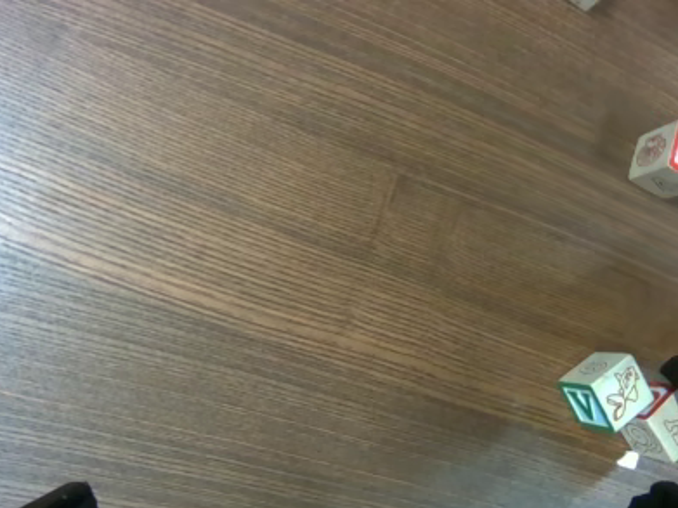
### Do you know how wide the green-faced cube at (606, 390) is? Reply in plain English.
Around 4.0 cm, I'd say.

